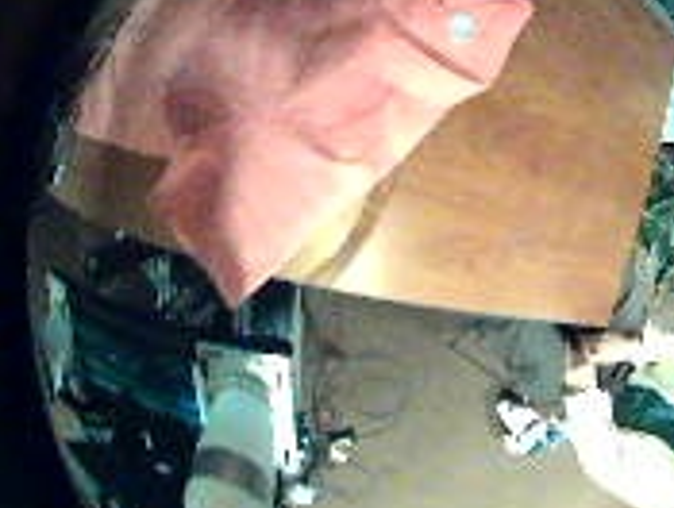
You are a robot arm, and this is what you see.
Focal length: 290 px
Q: Can you tell how far the spot at pixel (491, 452) is from the camera?
a. 2580 mm
b. 1192 mm
A: b
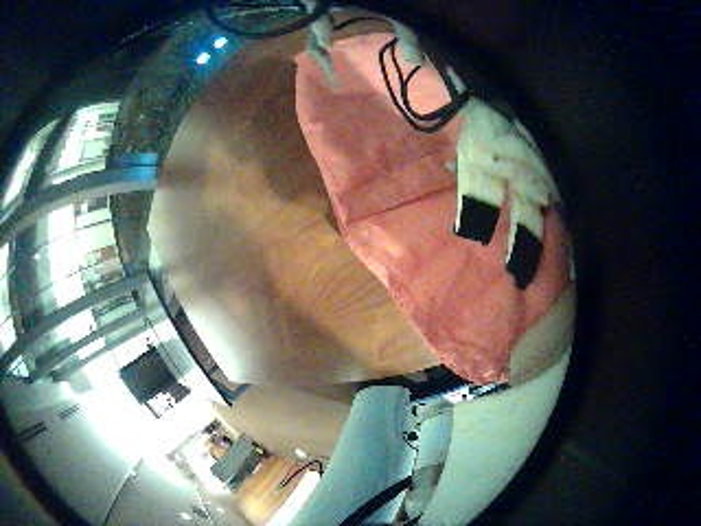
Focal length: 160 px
Q: Can you tell how far the spot at pixel (215, 233) is from the camera?
a. 2023 mm
b. 1024 mm
c. 518 mm
d. 262 mm
A: d
